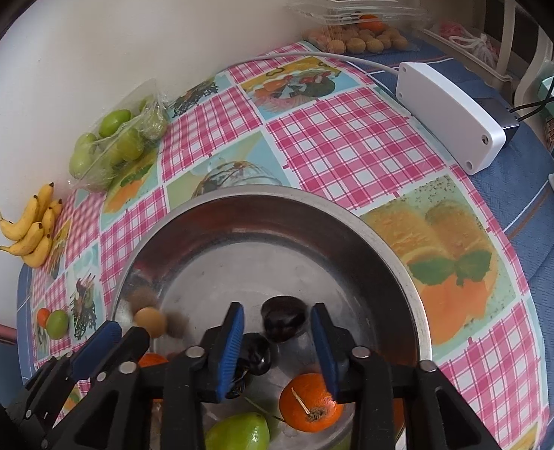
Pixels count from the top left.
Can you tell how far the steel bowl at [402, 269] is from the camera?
10.5 cm.

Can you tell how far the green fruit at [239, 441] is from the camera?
8.8 cm.

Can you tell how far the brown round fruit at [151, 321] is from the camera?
14.7 cm.

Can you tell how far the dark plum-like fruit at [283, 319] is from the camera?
11.4 cm.

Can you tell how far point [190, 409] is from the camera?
4.5 cm.

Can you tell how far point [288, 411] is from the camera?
9.3 cm.

